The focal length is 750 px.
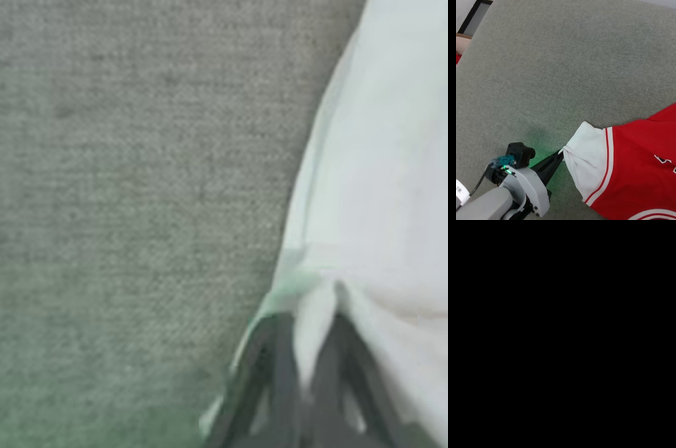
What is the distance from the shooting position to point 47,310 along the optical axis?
0.10 meters

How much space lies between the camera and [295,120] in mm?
117

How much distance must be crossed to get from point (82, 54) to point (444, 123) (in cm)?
5.6

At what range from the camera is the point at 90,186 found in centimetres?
11.1

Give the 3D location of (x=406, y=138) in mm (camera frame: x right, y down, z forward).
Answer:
(27, -13, 109)

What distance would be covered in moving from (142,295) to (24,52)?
4.1 centimetres

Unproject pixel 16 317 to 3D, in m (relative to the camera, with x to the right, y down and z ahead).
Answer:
(-0.028, 0.013, 0.105)

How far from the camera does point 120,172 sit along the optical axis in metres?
0.11

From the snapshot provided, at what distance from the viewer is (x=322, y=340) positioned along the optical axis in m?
0.09

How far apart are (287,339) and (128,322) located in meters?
0.03

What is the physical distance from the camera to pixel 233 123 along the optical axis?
116 millimetres

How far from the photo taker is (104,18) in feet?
0.39

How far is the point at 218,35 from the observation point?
12.1 cm

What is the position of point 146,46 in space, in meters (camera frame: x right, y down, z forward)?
(-0.012, -0.028, 0.119)

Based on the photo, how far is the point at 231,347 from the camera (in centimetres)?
10.6
